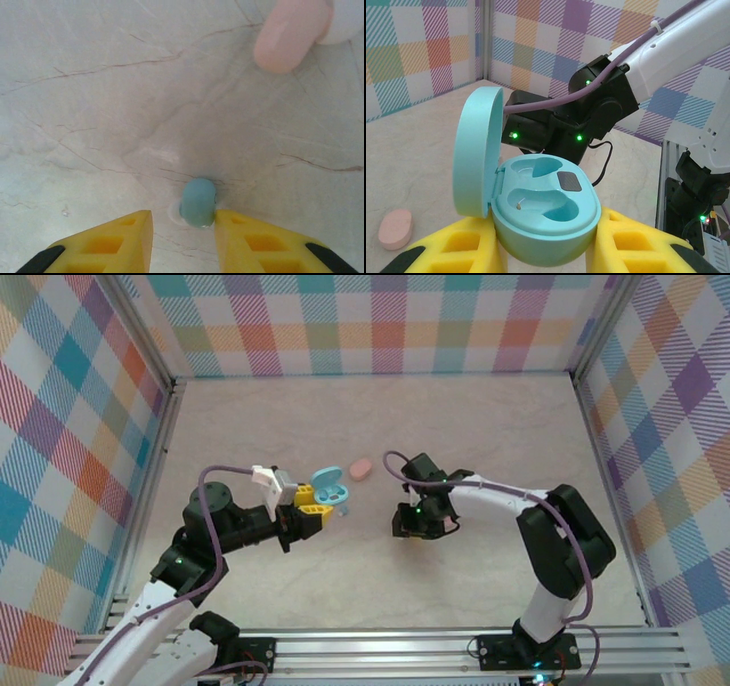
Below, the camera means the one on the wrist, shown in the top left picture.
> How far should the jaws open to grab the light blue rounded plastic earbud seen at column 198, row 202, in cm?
1.5 cm
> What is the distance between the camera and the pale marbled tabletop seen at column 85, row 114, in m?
0.111 m
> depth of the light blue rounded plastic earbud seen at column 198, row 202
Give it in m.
0.091 m
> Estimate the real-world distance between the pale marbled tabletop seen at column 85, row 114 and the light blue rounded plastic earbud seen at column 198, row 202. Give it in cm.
6.9 cm
